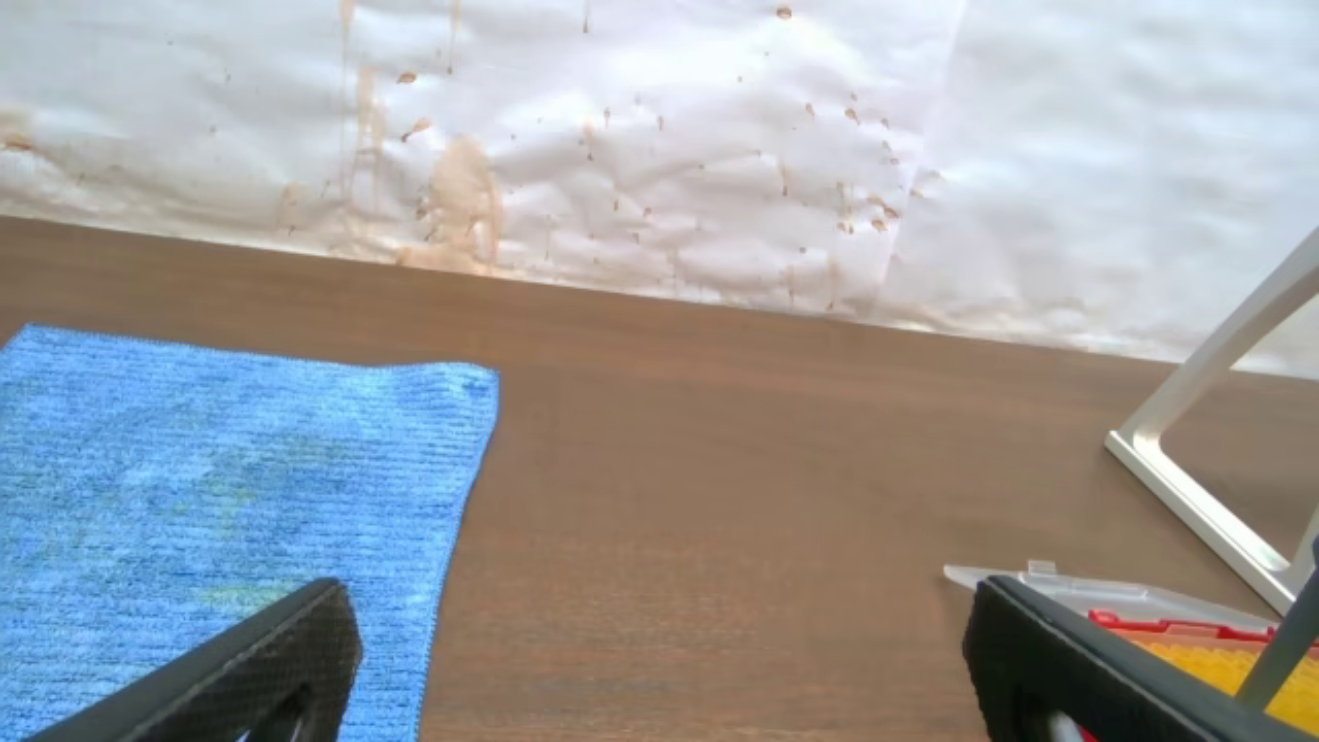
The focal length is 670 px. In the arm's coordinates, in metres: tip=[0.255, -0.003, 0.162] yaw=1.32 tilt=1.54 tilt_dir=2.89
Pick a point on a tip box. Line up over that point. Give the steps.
Tip box: pixel (1181, 631)
Where the gripper would land: below the image
Offset right in the image ≈ 0.285 m
Offset up in the image ≈ 0.178 m
Image right, in the arm's axes = (cos(yaw), sin(yaw)) = (cos(1.32), sin(1.32)) = (0.248, 0.969)
Image up, in the arm's axes = (-sin(yaw), cos(yaw)) = (-0.969, 0.248)
Move = offset right × image right + offset up × image up = 0.285 × (0.248, 0.969) + 0.178 × (-0.969, 0.248) = (-0.102, 0.320) m
Goal = tip + move = (0.255, -0.003) + (-0.102, 0.320) = (0.153, 0.317) m
Length of the move = √((-0.102)² + 0.320²) = 0.336 m
Lined up before moving (within 0.02 m)? 0.336 ≥ 0.02, so no
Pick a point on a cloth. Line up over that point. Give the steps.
Cloth: pixel (207, 495)
Where the gripper would land: below the image
Offset right in the image ≈ -0.200 m
Offset up in the image ≈ 0.171 m
Image right, in the arm's axes = (cos(yaw), sin(yaw)) = (cos(1.32), sin(1.32)) = (0.248, 0.969)
Image up, in the arm's axes = (-sin(yaw), cos(yaw)) = (-0.969, 0.248)
Move = offset right × image right + offset up × image up = -0.200 × (0.248, 0.969) + 0.171 × (-0.969, 0.248) = (-0.215, -0.151) m
Goal = tip + move = (0.255, -0.003) + (-0.215, -0.151) = (0.040, -0.154) m
Length of the move = √((-0.215)² + (-0.151)²) = 0.263 m
Lined up before moving (within 0.02 m)? 0.263 ≥ 0.02, so no
